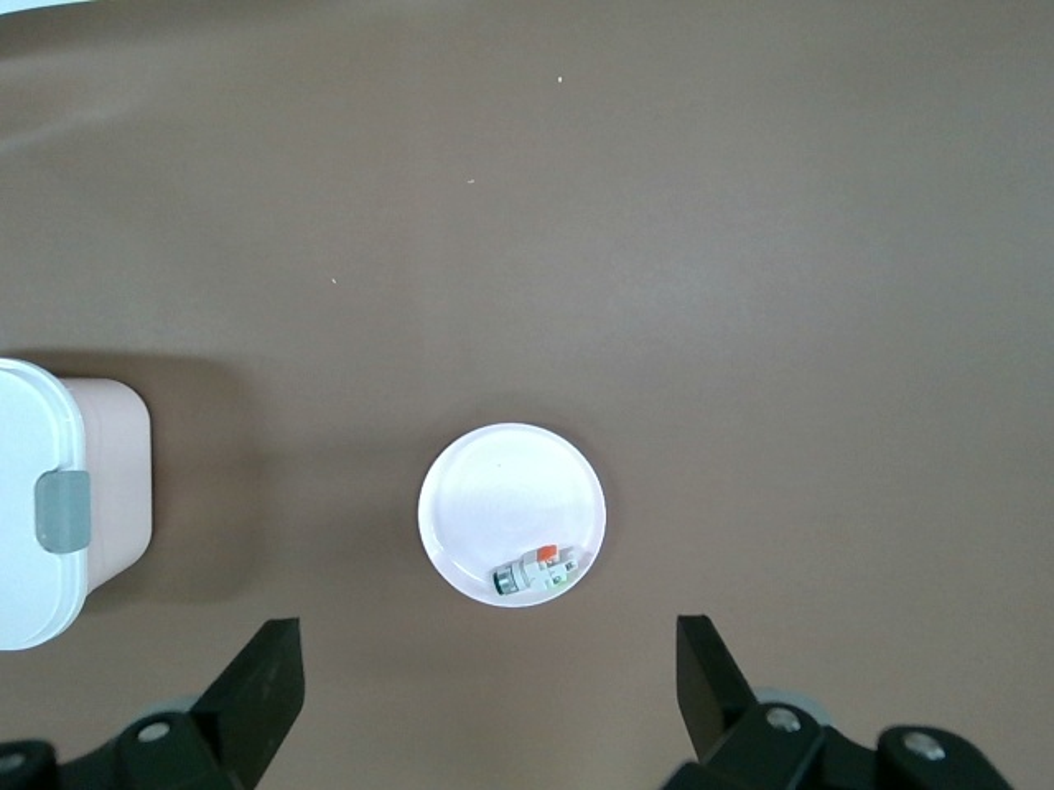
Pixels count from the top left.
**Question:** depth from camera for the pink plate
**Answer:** 635 mm.

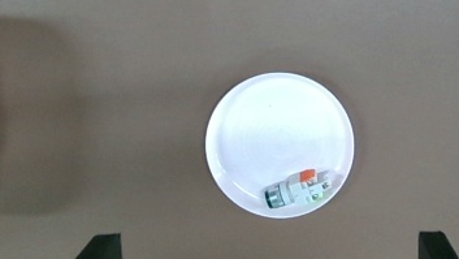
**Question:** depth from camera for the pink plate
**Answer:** 633 mm.

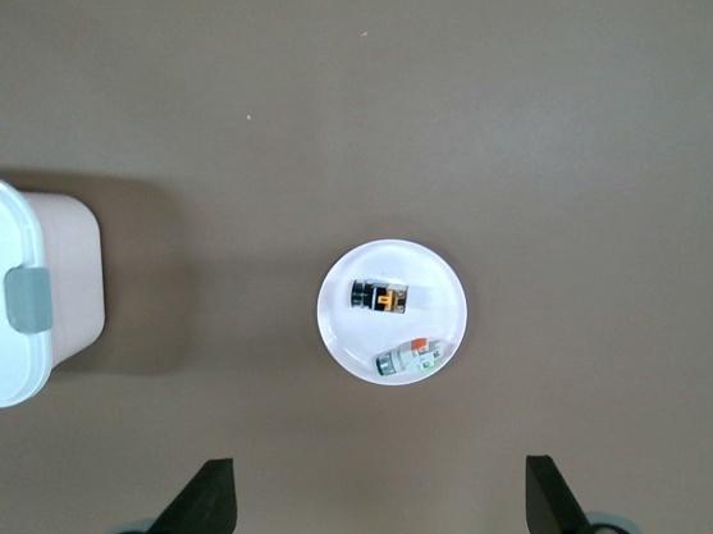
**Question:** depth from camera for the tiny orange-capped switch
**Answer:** 589 mm.

